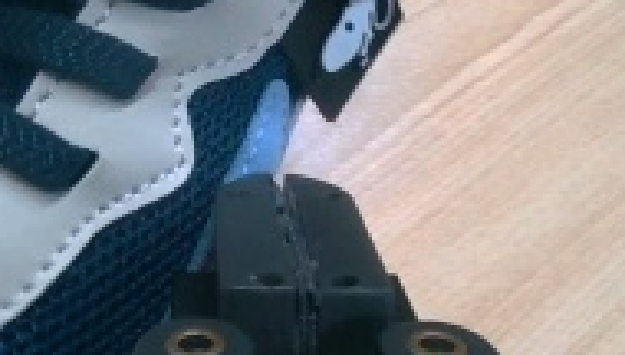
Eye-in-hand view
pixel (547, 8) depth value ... 0.219 m
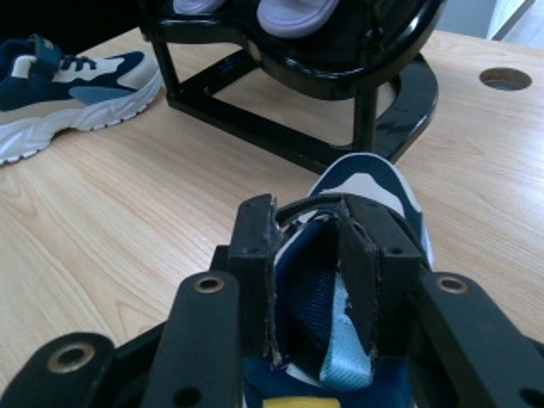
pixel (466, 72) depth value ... 0.403 m
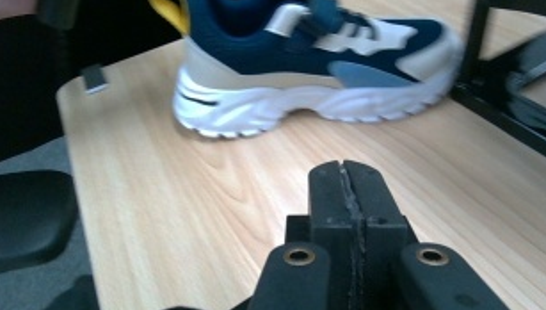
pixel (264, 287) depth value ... 0.062 m
